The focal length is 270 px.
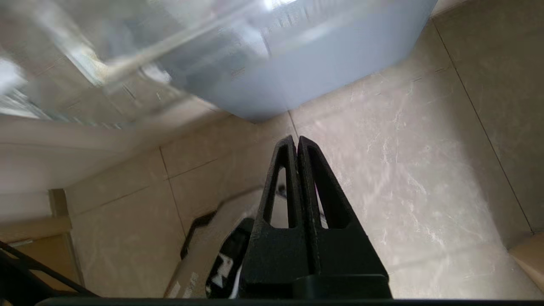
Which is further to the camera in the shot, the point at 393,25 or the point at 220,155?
the point at 220,155

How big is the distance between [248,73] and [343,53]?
27.0cm

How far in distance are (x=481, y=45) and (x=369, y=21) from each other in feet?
2.036

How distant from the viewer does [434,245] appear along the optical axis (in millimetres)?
940

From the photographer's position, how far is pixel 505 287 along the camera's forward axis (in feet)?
2.882

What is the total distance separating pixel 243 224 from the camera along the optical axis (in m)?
0.903

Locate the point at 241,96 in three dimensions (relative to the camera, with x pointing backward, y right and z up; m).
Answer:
(-0.775, -0.088, 0.163)

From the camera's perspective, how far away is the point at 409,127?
99.1 centimetres

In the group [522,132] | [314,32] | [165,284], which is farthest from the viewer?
[165,284]

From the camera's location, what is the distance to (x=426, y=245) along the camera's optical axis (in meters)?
0.946

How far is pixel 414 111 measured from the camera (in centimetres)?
99.0

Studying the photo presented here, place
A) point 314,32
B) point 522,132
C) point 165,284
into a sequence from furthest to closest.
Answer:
point 165,284
point 522,132
point 314,32

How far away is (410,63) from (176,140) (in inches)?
40.10

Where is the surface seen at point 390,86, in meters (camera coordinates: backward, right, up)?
(-1.019, 0.443, 0.253)

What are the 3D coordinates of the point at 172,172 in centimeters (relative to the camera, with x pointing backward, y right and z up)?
(-124.5, -45.5, -8.2)

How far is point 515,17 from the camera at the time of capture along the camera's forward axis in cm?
92.8

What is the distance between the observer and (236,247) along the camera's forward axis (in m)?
0.898

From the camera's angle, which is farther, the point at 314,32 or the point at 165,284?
the point at 165,284

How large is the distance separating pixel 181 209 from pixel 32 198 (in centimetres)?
71.5

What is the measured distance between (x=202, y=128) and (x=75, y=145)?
0.474 m

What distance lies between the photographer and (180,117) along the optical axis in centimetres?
100.4

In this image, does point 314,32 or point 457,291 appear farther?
point 457,291

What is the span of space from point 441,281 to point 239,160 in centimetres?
86.1
